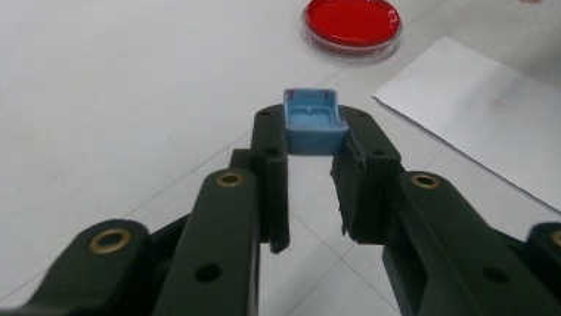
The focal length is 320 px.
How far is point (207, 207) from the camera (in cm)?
7.0
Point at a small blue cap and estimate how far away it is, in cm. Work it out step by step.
Location: (315, 120)
Edges: (285, 122), (346, 122)
Size in the image = 346 − 285 = 61 px
True size ≈ 2.0 cm
Depth = focal length × true size / size in the image = 320 × 2.0 / 61 = 10.5 cm
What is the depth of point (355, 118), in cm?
11.0
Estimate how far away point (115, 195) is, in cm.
17.3
